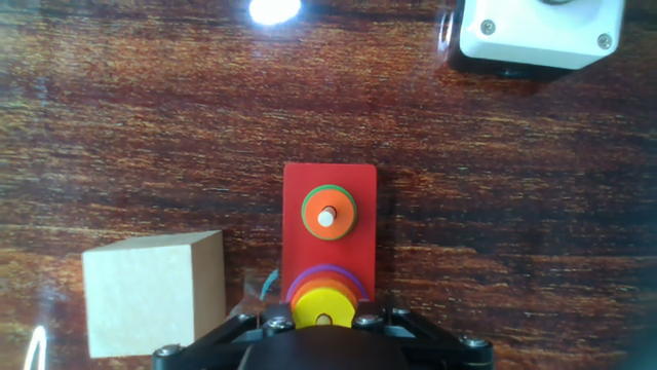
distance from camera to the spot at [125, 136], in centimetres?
30.9 centimetres
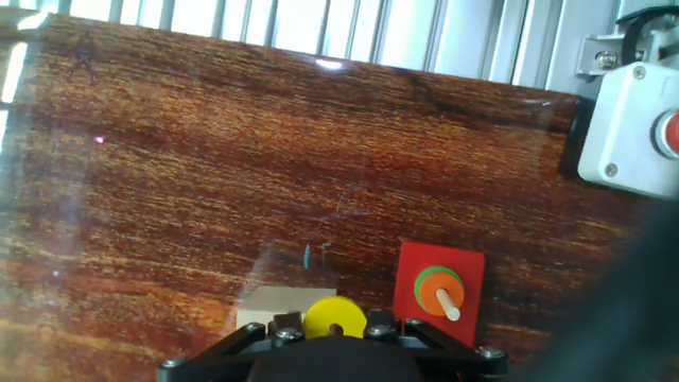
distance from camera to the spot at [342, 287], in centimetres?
36.1 centimetres
